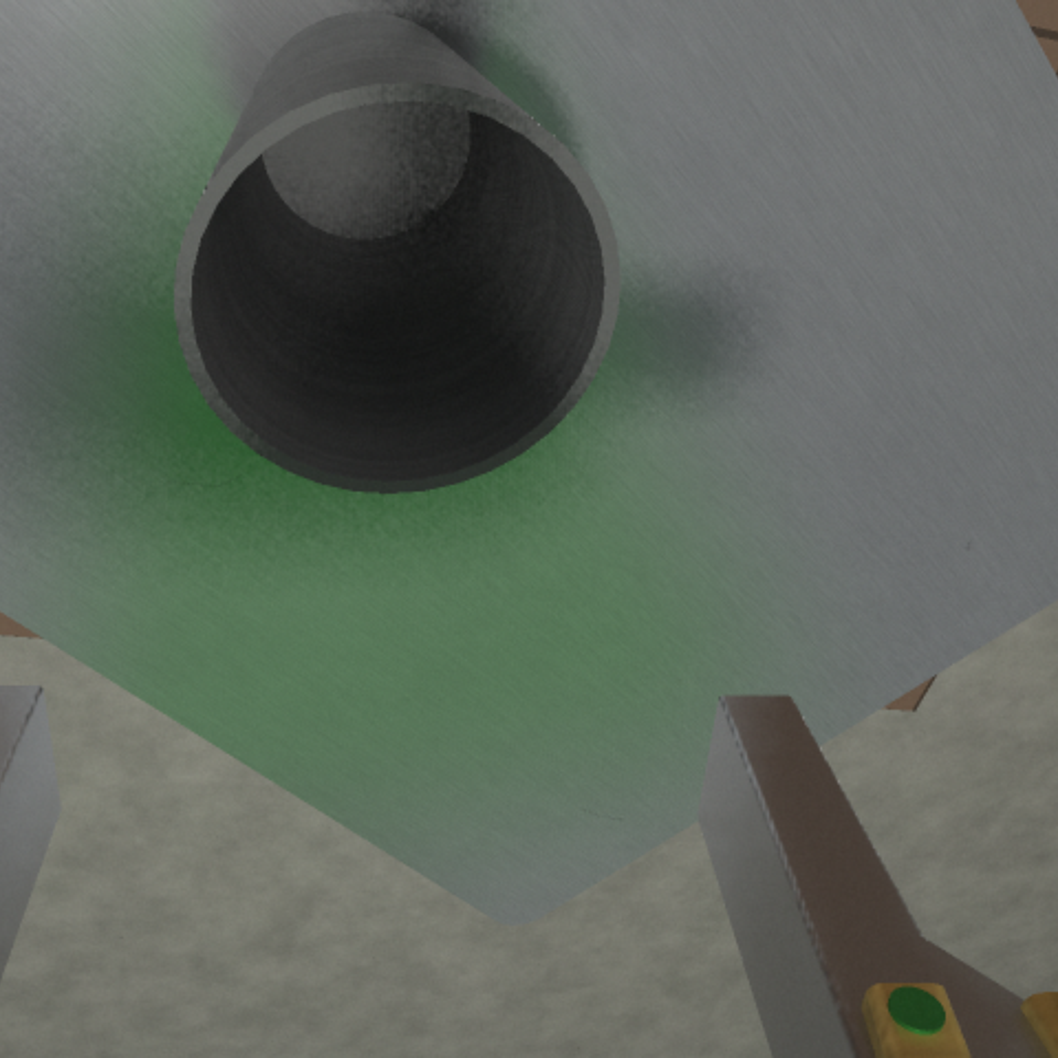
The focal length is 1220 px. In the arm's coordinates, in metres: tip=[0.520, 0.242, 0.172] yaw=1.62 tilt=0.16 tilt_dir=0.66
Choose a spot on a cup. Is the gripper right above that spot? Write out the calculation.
Cup: at (393, 265)
Going straight down, the gripper lands at: (321, 180)
Error right in the picture ≈ 0.017 m
Error up in the picture ≈ -0.017 m
Picture right, in the arm's axes = (cos(yaw), sin(yaw)) = (cos(1.62), sin(1.62)) = (-0.049, 0.999)
Picture up, in the arm's axes = (-sin(yaw), cos(yaw)) = (-0.999, -0.049)
Move = error right * picture right + error up * picture up = 0.017 * (-0.049, 0.999) + (-0.017) * (-0.999, -0.049) = (0.016, 0.018) m
New position = tip + move = (0.520, 0.242) + (0.016, 0.018) = (0.536, 0.260) m
Distance to move = sqrt(0.016^2 + 0.018^2) = 0.024 m
Lined up (within 0.02 m)? 0.024 >= 0.02, so no
